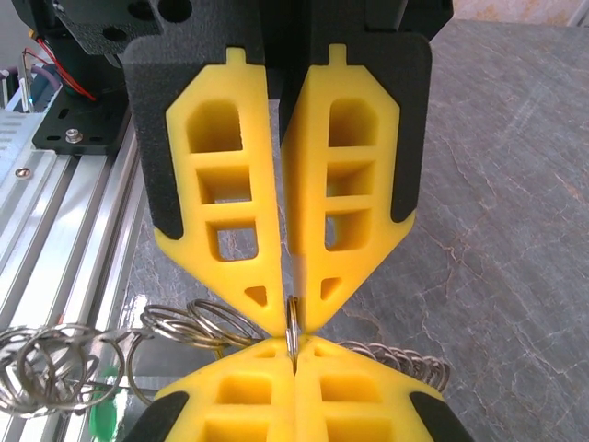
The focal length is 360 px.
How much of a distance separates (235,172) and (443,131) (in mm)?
361

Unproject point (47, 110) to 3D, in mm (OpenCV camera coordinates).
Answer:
(-233, -100, 331)

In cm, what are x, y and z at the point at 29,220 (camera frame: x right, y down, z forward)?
(-20.1, 0.2, 26.6)

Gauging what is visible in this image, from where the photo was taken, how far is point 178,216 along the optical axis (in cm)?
7.5

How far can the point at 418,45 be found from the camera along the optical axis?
75mm

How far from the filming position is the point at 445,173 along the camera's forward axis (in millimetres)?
343

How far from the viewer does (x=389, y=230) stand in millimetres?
85

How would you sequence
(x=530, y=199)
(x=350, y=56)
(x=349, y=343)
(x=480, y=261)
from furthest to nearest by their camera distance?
(x=530, y=199) → (x=480, y=261) → (x=349, y=343) → (x=350, y=56)

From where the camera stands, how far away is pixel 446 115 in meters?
0.404

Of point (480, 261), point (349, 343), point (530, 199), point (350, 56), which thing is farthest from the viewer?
point (530, 199)

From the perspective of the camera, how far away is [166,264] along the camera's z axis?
254 mm

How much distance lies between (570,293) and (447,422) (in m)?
0.284

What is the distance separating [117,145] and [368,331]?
0.263 m

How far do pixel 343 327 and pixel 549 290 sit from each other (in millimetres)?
165

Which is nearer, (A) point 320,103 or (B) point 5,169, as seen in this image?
(A) point 320,103

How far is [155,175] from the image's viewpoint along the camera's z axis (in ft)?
0.237

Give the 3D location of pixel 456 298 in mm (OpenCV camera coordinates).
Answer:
(115, 58, 259)

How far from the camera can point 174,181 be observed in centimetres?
7.3

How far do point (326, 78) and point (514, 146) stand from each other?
383 mm

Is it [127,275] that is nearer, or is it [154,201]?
[154,201]

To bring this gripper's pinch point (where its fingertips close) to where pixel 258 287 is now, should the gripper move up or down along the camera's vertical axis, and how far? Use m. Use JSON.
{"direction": "up", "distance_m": 0.019}

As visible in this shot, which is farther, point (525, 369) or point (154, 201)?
point (525, 369)

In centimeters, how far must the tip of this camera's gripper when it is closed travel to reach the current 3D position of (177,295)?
17.0

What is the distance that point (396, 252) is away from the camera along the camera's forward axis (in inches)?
11.01

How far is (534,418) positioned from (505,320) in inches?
2.41

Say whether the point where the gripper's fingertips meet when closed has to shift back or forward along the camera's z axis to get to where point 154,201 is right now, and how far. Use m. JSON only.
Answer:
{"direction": "back", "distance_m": 0.020}

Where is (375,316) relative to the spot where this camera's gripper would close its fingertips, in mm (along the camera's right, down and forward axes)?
(52, 32, 152)
